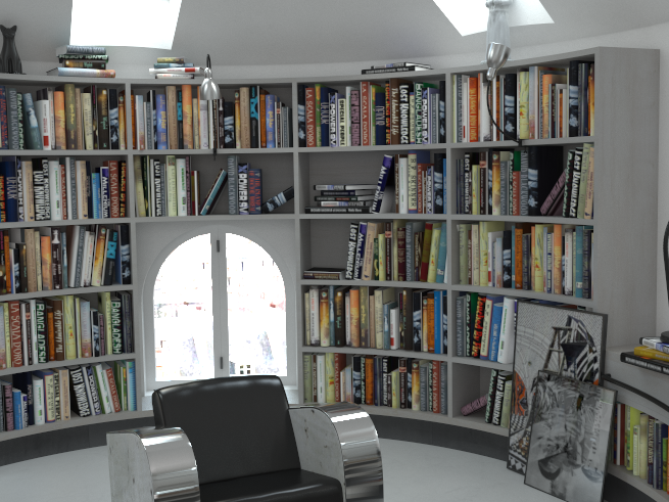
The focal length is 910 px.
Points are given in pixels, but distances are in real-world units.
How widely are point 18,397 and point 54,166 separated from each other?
126cm

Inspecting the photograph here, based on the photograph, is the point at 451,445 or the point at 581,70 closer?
the point at 581,70

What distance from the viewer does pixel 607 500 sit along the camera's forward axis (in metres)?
4.13

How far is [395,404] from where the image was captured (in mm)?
5149

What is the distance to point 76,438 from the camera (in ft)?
16.5

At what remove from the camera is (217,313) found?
5.70 metres

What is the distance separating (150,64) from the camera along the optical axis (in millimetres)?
5397

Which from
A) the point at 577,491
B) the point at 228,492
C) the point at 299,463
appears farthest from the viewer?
the point at 577,491

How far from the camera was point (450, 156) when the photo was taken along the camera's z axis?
4.81 m

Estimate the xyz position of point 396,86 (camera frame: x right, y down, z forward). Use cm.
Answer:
(34, -90, 498)

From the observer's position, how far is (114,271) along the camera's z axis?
539 cm

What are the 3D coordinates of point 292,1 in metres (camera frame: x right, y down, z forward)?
(-0.23, -1.37, 4.99)

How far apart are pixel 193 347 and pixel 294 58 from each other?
2560 cm

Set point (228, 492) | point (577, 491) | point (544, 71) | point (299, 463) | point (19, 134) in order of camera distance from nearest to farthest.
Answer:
1. point (228, 492)
2. point (299, 463)
3. point (577, 491)
4. point (544, 71)
5. point (19, 134)

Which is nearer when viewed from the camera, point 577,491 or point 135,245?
point 577,491

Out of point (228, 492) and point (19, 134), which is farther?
point (19, 134)

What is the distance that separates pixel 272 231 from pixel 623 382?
2.44m

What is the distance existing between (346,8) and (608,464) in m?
2.74

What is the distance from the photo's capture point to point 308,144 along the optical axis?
517cm

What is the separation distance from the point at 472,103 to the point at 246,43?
4.71 feet

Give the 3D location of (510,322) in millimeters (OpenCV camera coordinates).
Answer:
(906, 369, 4665)

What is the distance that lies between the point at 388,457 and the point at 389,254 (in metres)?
1.12

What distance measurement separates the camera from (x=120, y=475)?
10.8ft
